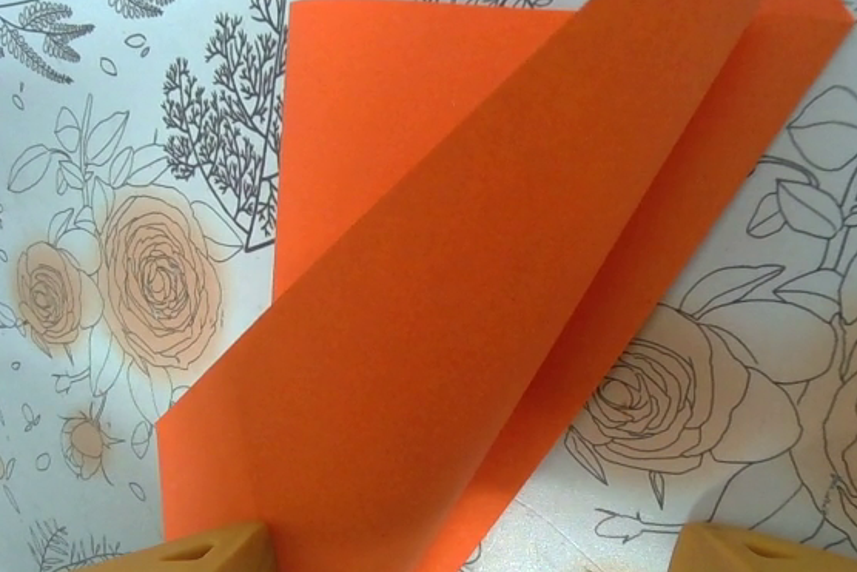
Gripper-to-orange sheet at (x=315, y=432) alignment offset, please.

0.9 inches left / 0.8 inches up

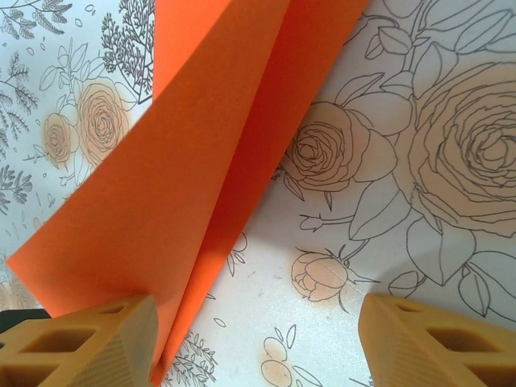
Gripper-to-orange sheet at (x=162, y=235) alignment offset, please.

1.0 inches left / 0.9 inches up

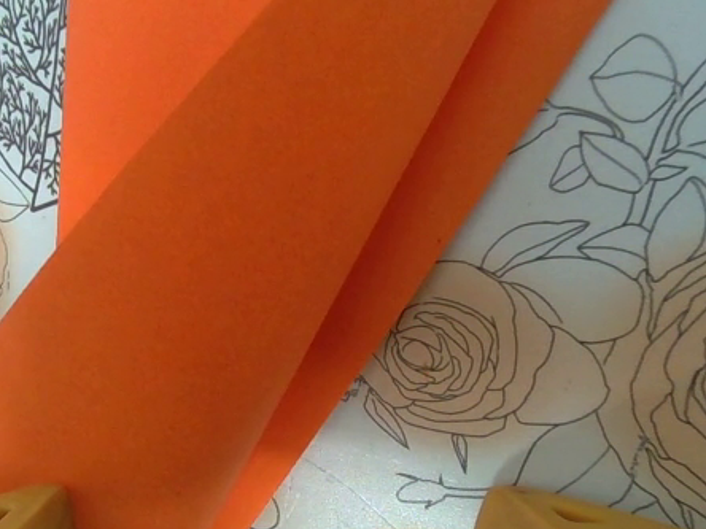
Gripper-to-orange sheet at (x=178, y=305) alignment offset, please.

0.5 inches left / 1.3 inches up

